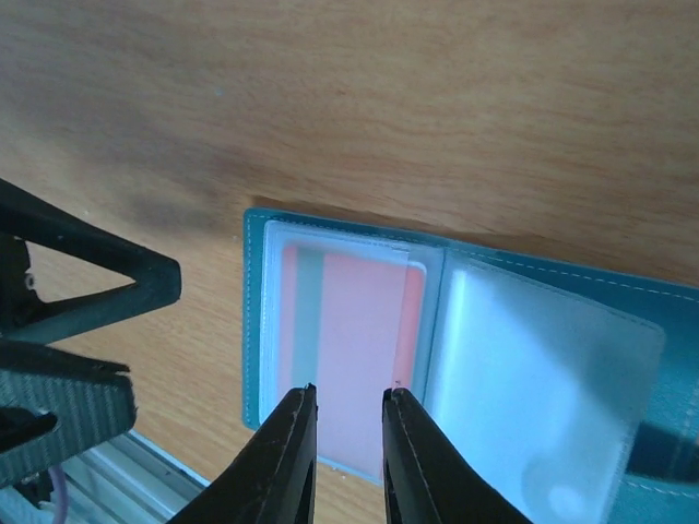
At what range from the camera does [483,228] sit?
13.8 centimetres

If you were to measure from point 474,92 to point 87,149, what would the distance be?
19.6cm

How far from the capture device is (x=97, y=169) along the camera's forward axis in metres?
0.221

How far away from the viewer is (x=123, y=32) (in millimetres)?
192

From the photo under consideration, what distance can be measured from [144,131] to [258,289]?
0.312 ft

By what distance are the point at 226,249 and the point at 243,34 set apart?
0.287ft

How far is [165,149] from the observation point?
0.195 metres

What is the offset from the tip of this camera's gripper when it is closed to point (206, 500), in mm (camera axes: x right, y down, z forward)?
(-18, -3, -42)

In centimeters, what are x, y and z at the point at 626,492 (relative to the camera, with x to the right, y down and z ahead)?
(6.8, 5.7, 10.3)

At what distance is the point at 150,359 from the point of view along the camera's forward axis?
0.236 metres

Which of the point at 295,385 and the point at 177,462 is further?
the point at 177,462

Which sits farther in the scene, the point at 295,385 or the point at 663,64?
the point at 295,385

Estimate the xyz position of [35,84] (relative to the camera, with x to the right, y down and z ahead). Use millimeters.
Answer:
(-169, -95, 231)

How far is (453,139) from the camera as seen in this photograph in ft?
0.447

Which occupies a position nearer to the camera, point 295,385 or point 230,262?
point 295,385

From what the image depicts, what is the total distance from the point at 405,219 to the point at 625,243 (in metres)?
0.066

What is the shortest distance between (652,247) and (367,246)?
0.270 ft

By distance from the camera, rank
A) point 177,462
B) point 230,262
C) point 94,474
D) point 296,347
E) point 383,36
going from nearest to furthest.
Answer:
point 383,36 → point 296,347 → point 230,262 → point 177,462 → point 94,474

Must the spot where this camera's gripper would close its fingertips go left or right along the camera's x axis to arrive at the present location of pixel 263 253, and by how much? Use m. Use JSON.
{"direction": "left", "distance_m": 0.033}

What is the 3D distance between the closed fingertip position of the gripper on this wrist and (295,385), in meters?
0.080

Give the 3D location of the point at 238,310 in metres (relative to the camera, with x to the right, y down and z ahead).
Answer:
(-0.049, 0.024, 0.196)

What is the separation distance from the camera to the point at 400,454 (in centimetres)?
7.3

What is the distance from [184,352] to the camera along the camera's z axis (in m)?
0.221

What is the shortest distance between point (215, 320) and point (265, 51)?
0.394 feet

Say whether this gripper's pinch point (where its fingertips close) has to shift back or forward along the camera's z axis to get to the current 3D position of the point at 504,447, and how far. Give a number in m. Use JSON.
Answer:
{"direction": "forward", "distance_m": 0.030}

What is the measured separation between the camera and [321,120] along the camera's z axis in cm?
15.6

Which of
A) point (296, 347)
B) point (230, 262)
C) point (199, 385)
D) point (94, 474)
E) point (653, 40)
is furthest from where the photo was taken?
point (94, 474)
